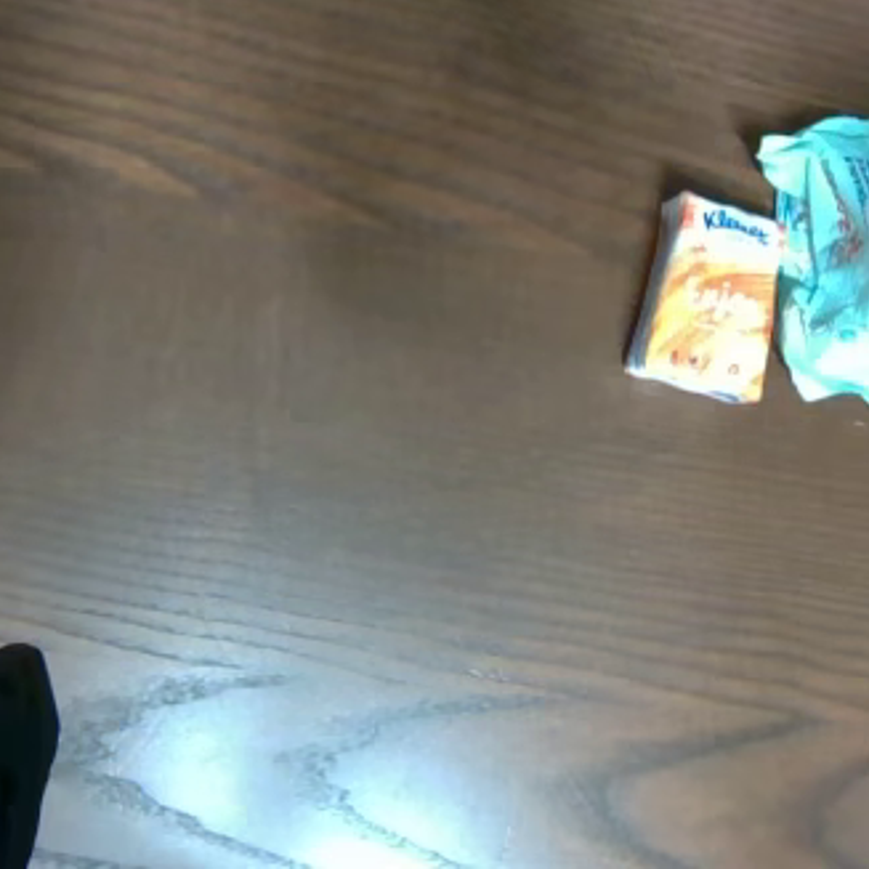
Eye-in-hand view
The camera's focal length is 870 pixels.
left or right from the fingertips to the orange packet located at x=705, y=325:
right
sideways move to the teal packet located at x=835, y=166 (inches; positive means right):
+5.7
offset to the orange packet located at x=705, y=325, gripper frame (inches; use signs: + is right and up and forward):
(+3.6, -2.0, +9.5)
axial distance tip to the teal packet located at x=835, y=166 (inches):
10.7
